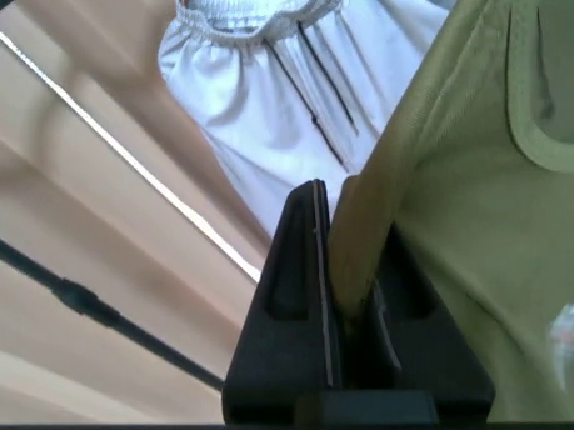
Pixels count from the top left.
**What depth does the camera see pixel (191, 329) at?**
Around 0.941 m

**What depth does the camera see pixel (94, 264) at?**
Around 0.756 m

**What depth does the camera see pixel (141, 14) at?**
Around 0.603 m

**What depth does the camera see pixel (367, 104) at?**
Around 0.549 m

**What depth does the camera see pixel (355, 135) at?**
Around 0.613 m

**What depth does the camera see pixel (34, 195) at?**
Around 0.668 m

